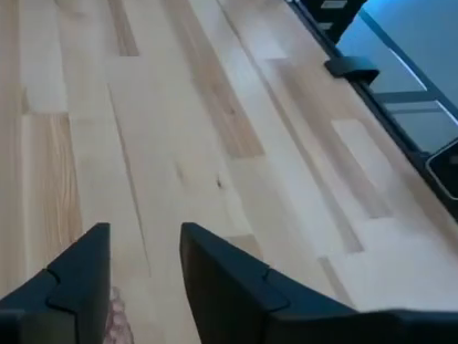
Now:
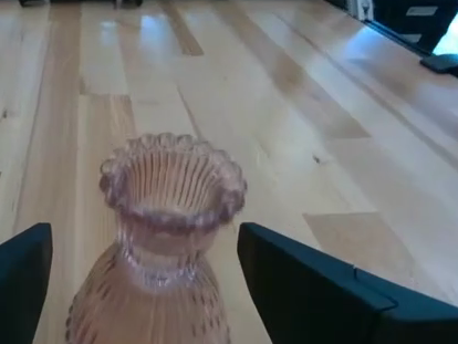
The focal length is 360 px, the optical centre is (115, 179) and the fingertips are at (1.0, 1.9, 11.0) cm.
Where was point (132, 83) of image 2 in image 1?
[71, 96]
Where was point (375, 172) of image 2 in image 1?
[261, 194]
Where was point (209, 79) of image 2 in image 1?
[141, 87]
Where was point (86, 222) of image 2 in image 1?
[35, 265]
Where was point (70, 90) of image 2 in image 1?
[13, 107]
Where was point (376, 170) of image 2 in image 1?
[262, 193]
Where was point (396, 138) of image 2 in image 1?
[285, 157]
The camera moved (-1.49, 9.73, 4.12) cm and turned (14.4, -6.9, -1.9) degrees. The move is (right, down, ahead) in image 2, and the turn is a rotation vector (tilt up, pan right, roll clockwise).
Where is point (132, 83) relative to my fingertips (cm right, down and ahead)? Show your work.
In image 1: (71, 96)
Lens distortion: small
With the camera's turn undone = (71, 96) rotated by (-14.4, 6.9, 1.9) degrees = (117, 188)
Shift in y = 188 - 83 = 105 px
Pixels from centre = 188 - 179 = 9 px
Depth = (focal length * move down - pixels from centre * move ahead) / shift = (360 * 9.73 - 9 * 4.12) / 105 = (3502.8 - 37.08) / 105 = 3465.72 / 105 = 33.0 cm
Right of the camera = (x - centre x) * depth / focal length = (132 - 115) * 33.0 / 360 = 1.6 cm
Down from the camera = (y - centre y) * depth / focal length = (83 - 179) * 33.0 / 360 = -8.8 cm
Offset = (right, down, depth) - fingertips = (1.6, -8.8, 33.0) - (1.0, 1.9, 11.0) = (0.6, -10.7, 22.0) cm
Between the fingers? no
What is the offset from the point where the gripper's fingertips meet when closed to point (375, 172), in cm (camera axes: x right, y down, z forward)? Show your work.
In image 1: (261, 194)
Lens distortion: small
With the camera's turn undone = (261, 194) rotated by (-14.4, 6.9, 1.9) degrees = (321, 298)
Shift in y = 298 - 172 = 126 px
Pixels from centre = 298 - 179 = 119 px
Depth = (focal length * move down - pixels from centre * move ahead) / shift = (360 * 9.73 - 119 * 4.12) / 126 = (3502.8 - 490.28) / 126 = 3012.52 / 126 = 23.9 cm
Right of the camera ~ 17.5 cm
Down from the camera ~ -0.5 cm
Offset = (right, down, depth) - fingertips = (17.5, -0.5, 23.9) - (1.0, 1.9, 11.0) = (16.5, -2.4, 12.9) cm
Between the fingers? no
